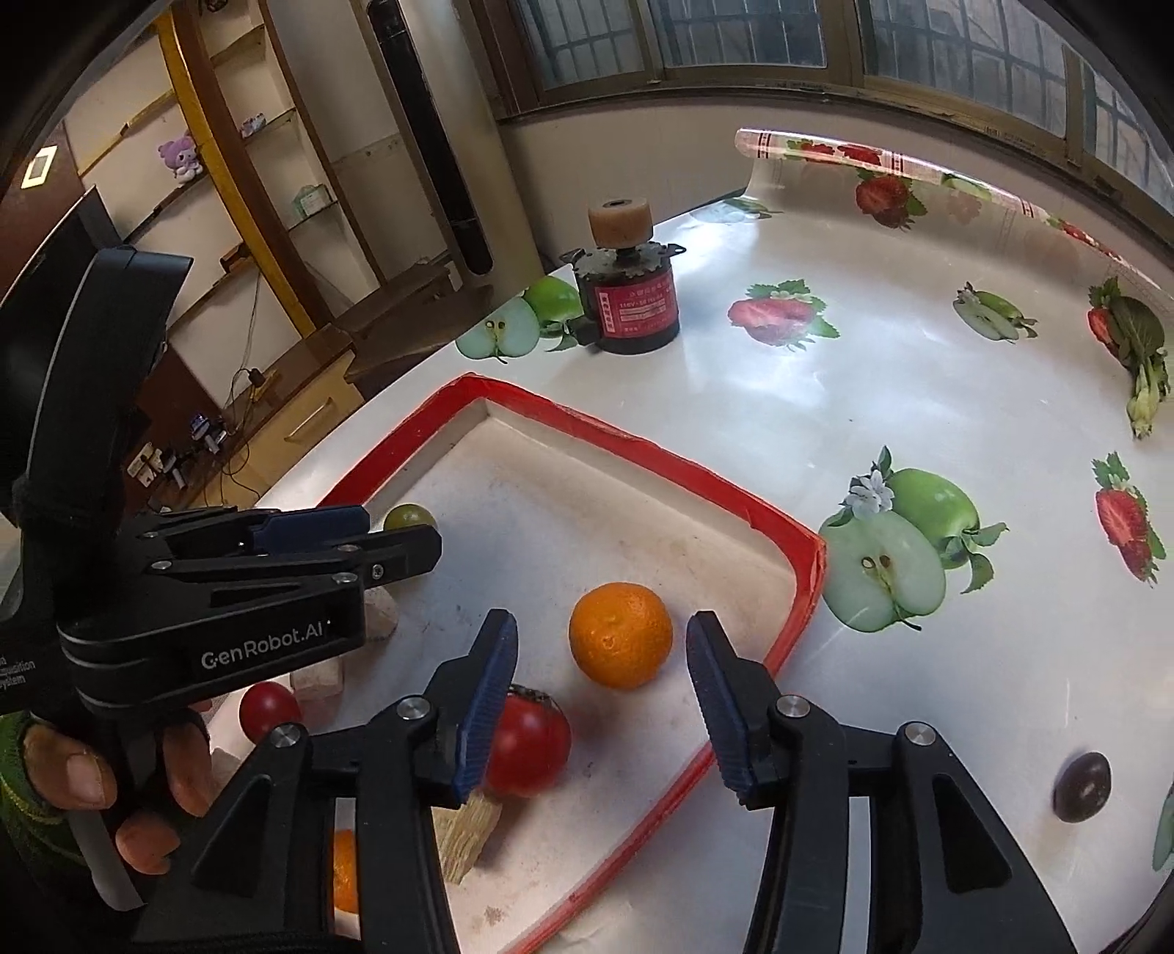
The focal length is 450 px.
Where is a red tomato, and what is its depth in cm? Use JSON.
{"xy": [532, 740], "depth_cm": 12.2}
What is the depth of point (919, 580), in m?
0.147
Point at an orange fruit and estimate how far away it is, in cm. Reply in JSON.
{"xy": [621, 627], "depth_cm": 13.6}
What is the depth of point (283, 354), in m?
1.558
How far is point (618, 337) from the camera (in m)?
0.257
